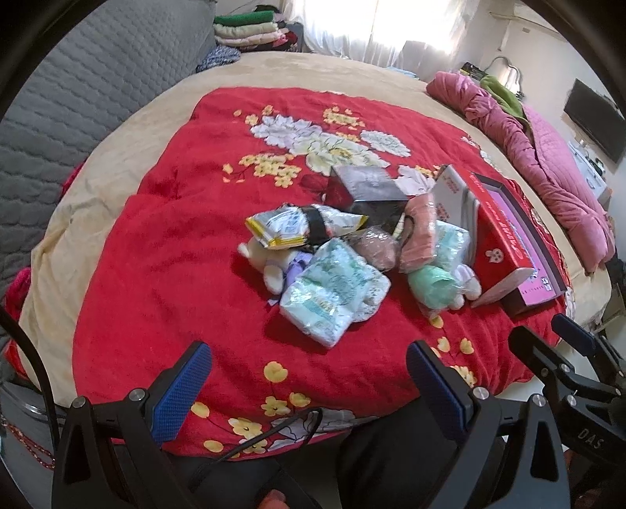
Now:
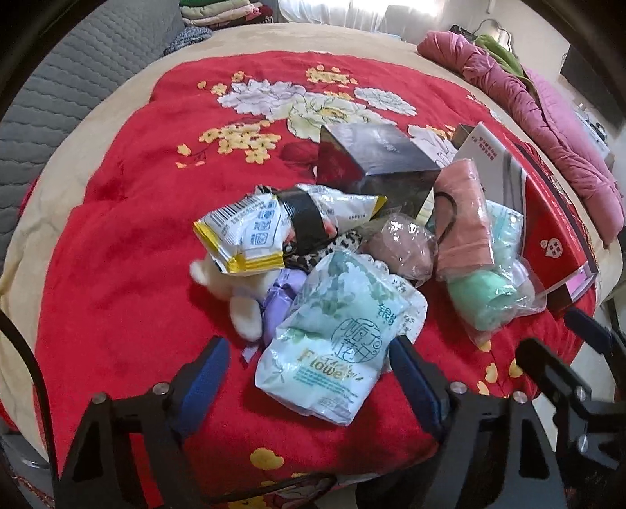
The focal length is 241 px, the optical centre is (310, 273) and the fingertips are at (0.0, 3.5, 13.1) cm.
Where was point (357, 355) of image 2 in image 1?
[340, 299]
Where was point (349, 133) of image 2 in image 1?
[348, 173]
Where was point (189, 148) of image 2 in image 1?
[232, 167]
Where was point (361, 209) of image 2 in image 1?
[350, 222]
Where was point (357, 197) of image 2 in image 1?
[348, 214]
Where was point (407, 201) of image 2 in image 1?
[385, 221]
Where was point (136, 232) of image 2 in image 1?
[192, 222]
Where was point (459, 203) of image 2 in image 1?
[417, 222]
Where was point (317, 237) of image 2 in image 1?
[322, 236]
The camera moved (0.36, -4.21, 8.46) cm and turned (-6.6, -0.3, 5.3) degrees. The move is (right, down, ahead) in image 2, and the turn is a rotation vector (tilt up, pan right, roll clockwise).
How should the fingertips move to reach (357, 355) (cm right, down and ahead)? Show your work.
In image 1: (340, 299)
Lens distortion: small
With the camera's turn undone = (340, 299) rotated by (6.6, 0.3, -5.3) degrees = (342, 268)
Disparity in y = 268 − 355 = -87 px
Pixels from centre = 268 − 273 = -5 px
Depth = (focal length × move down − pixels from centre × move ahead) ÷ disparity = (241 × (-4.21) − (-5) × 8.46) ÷ (-87) = (-1014.61 − (-42.3)) ÷ (-87) = -972.31 ÷ (-87) = 11.2 cm
Right of the camera ≈ 2.3 cm
Down from the camera ≈ 4.0 cm
Offset = (right, down, depth) − fingertips = (2.3, 4.0, 11.2) − (0.0, 3.5, 13.1) = (2.3, 0.5, -1.9) cm
Between the fingers? maybe
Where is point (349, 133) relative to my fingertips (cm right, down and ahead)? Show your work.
In image 1: (348, 173)
Lens distortion: too large to triangulate
Depth ≈ 16.5 cm
Right of the camera ≈ 3.0 cm
Down from the camera ≈ -11.0 cm
Offset = (right, down, depth) − fingertips = (3.0, -11.0, 16.5) − (0.0, 3.5, 13.1) = (3.0, -14.5, 3.4) cm
Between the fingers? no
